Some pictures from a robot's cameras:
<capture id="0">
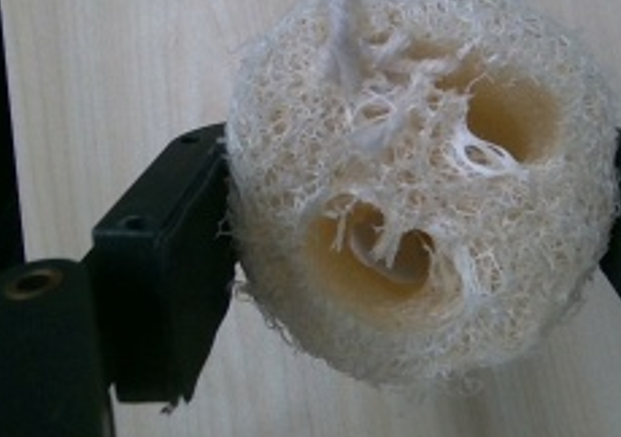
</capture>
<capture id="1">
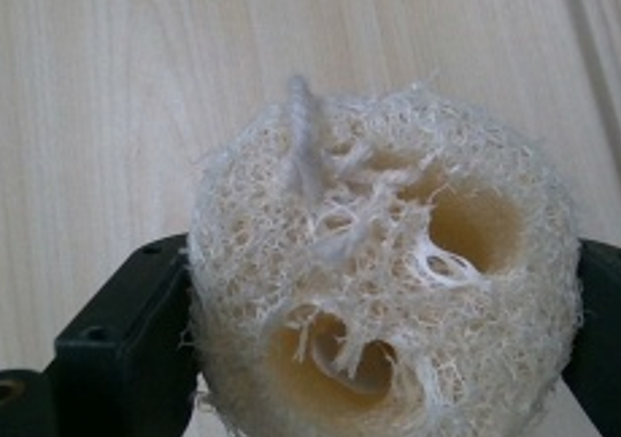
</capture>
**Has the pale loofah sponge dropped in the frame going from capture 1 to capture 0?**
no

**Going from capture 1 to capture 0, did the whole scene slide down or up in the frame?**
up

